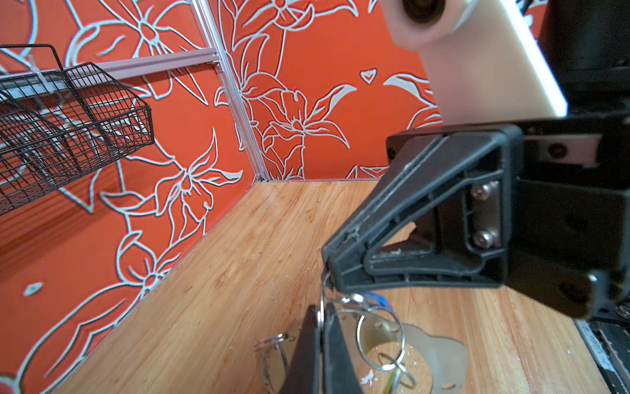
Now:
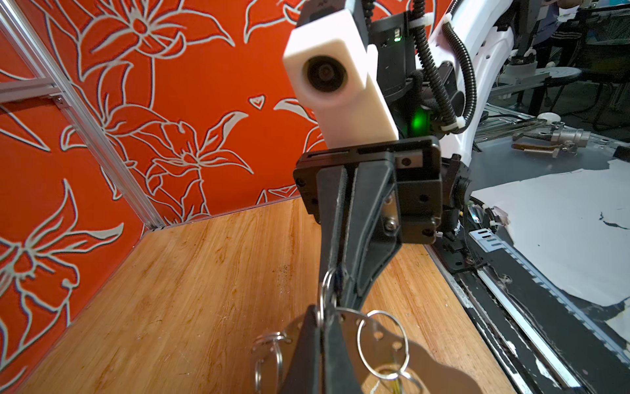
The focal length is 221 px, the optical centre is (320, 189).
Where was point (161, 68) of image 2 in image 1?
[289, 39]
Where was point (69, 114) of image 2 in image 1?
[221, 77]
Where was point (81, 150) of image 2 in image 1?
[225, 107]
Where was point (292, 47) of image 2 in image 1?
moved
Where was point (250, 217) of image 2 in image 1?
[340, 188]
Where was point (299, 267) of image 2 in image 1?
hidden
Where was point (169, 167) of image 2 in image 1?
[281, 130]
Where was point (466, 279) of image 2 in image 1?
[612, 333]
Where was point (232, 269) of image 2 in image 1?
[318, 230]
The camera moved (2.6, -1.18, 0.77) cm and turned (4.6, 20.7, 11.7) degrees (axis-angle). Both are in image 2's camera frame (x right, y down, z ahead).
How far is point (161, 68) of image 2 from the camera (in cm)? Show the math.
In image 1: (289, 39)
Lens distortion: small, but non-square pixels can throw off triangulation
Depth by eye: about 53.7 cm
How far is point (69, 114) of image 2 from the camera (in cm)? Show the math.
In image 1: (221, 77)
Lens distortion: small, but non-square pixels can throw off triangulation
Depth by eye: about 53.7 cm
